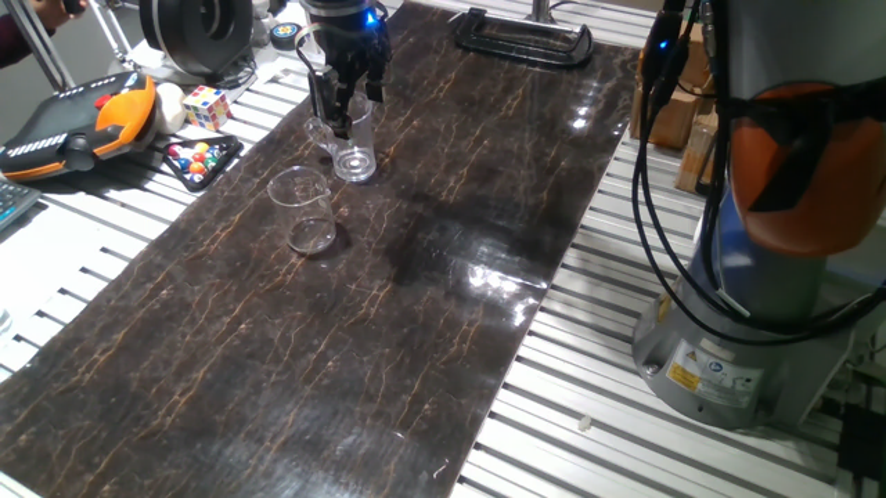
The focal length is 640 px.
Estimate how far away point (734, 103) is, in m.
0.495
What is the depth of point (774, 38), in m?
0.457
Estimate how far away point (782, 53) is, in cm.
45.7
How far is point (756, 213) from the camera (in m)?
0.507
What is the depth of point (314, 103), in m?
0.752
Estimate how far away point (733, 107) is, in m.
0.498
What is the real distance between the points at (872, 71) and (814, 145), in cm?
6.0
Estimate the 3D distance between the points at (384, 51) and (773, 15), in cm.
49.2
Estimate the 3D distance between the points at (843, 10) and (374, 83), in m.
0.554
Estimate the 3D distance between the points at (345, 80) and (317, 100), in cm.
4.4
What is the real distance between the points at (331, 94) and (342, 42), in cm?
6.1
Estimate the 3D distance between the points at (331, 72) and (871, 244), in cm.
56.2
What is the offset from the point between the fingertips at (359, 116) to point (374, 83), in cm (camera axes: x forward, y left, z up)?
0.5, -2.0, 4.5
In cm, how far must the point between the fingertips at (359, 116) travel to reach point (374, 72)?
6.1
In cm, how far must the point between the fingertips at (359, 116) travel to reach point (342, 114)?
6.6
